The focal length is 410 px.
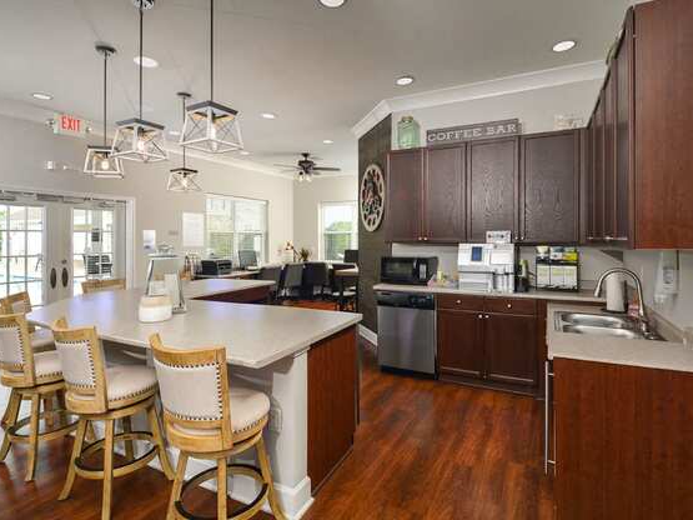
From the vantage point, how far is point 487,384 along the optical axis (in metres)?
3.68

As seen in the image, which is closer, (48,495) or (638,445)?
(638,445)

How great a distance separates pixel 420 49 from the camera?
330 cm

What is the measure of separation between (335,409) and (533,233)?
2479 millimetres

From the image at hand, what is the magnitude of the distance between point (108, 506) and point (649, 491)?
232cm

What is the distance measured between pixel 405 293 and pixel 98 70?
3463 mm

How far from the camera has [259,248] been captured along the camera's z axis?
8.65m

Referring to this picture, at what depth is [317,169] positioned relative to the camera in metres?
6.71

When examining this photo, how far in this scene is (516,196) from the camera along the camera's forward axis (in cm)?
371

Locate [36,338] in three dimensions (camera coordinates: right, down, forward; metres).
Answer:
(-2.13, 0.54, 2.76)

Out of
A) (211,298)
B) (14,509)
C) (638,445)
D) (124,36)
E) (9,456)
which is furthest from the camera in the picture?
(211,298)

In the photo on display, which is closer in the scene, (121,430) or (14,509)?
(14,509)

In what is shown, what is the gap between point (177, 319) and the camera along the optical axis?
94.7 inches

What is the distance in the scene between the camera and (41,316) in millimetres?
2448

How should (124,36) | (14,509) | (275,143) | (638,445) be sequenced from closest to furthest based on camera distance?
(638,445), (14,509), (124,36), (275,143)

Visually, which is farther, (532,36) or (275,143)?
(275,143)

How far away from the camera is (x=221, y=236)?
7.64 meters

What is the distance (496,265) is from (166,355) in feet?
9.78

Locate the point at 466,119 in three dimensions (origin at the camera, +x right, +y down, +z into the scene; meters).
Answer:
(1.25, -1.47, 4.28)

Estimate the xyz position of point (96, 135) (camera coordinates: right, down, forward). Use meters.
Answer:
(-3.31, -1.65, 5.35)

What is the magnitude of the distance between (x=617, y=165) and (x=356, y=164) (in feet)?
21.5

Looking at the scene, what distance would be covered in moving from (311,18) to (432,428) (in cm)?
300

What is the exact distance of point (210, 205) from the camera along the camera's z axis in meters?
7.33
